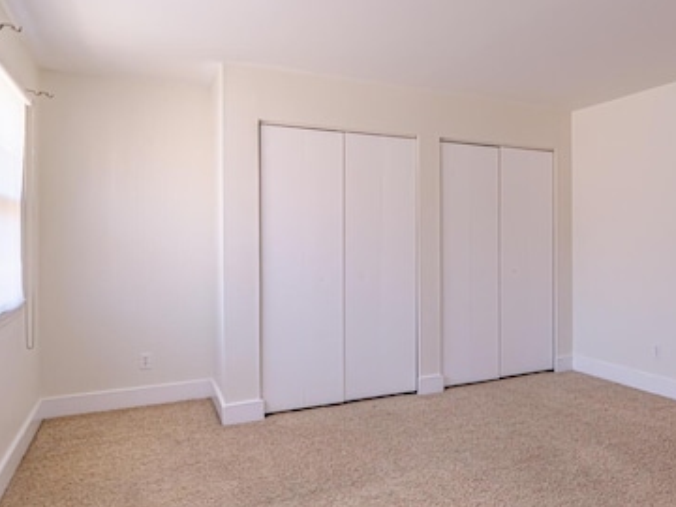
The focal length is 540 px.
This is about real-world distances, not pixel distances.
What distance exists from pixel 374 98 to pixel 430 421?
2.49 meters

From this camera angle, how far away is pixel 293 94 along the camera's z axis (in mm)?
4057

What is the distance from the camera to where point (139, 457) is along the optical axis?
3430mm

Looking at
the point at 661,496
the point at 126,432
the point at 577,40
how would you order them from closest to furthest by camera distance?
the point at 661,496 → the point at 577,40 → the point at 126,432

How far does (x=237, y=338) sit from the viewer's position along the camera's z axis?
396 cm

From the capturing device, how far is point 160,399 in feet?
14.8

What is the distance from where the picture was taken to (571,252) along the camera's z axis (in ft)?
16.0

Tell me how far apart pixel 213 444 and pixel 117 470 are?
53cm

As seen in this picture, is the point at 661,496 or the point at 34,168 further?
the point at 34,168

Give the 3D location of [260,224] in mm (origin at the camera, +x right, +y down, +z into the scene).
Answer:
(-529, -214, 4048)

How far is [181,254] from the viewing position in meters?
4.56

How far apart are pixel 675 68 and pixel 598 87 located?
63cm

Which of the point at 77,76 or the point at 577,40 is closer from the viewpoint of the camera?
the point at 577,40

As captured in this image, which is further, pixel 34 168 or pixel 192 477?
pixel 34 168

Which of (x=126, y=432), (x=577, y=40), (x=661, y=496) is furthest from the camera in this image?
(x=126, y=432)

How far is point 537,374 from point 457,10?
3.35m

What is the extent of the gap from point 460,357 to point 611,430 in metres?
1.47

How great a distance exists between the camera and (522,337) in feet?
15.6

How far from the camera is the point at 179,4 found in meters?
2.97

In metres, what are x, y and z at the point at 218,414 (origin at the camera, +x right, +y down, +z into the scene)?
(-0.82, 1.15, 4.09)

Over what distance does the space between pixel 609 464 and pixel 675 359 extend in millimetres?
1550

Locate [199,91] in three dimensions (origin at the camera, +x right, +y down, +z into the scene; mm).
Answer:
(-1064, -1309, 4564)

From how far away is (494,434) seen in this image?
339 cm
